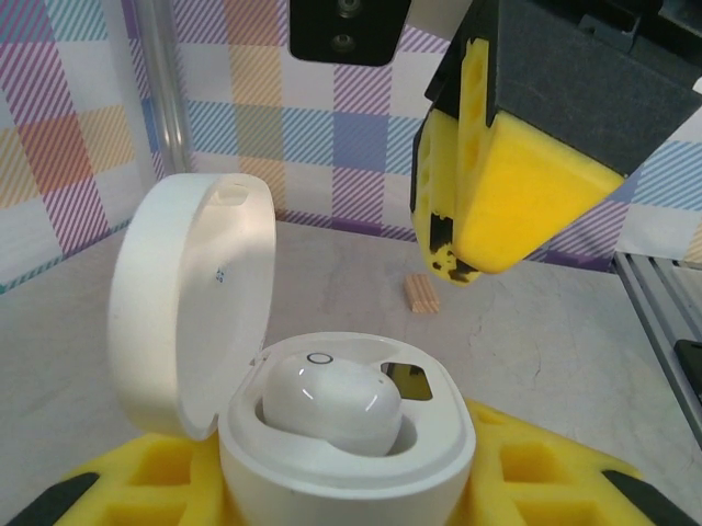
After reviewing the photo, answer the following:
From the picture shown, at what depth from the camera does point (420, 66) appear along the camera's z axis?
1.971 feet

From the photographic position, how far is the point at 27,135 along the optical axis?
53.1cm

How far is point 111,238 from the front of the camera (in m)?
0.631

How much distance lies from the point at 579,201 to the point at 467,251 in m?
0.029

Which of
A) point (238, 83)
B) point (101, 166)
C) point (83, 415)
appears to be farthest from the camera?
point (238, 83)

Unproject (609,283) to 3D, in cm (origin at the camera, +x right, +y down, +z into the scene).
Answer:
(34.2, 2.4, 55.2)

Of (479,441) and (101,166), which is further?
(101,166)

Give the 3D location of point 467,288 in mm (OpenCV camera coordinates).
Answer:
(152, 30, 532)

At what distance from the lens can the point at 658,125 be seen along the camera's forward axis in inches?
3.96

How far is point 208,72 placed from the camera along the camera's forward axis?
70.1 centimetres

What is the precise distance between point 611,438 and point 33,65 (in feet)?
2.400

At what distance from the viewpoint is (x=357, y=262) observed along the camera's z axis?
582mm

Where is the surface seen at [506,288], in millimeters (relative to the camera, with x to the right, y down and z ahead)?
(201, 30, 534)

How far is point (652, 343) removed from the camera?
459 millimetres

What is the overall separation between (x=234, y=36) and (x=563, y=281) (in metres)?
0.597

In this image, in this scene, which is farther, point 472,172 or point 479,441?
point 472,172

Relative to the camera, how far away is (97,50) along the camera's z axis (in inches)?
23.84

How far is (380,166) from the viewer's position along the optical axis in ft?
2.248

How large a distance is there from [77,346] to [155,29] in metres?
0.510

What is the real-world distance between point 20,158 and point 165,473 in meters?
0.614

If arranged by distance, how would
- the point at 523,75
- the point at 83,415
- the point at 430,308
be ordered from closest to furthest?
the point at 523,75 → the point at 83,415 → the point at 430,308

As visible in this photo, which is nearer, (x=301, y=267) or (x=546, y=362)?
(x=546, y=362)

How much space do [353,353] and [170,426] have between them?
1.60 inches
